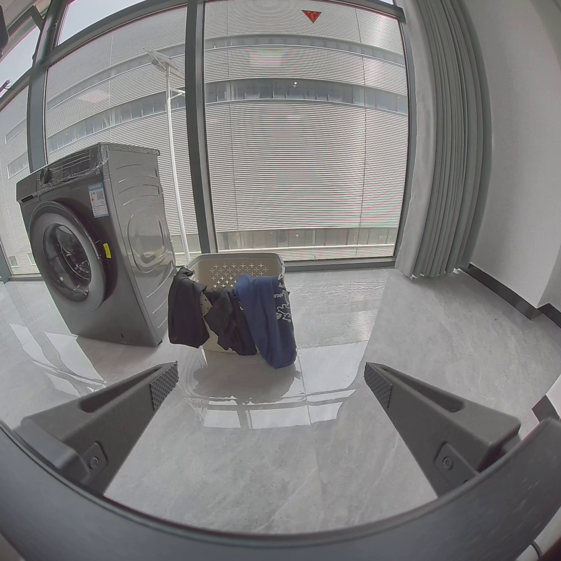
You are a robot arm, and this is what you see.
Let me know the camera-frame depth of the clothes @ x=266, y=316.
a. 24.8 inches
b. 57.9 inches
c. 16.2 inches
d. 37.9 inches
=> a
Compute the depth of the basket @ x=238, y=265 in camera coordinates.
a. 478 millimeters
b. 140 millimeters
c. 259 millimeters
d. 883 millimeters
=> d
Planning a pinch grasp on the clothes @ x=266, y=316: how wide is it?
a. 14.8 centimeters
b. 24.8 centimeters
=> a
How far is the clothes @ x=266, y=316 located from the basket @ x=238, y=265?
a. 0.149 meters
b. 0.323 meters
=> b
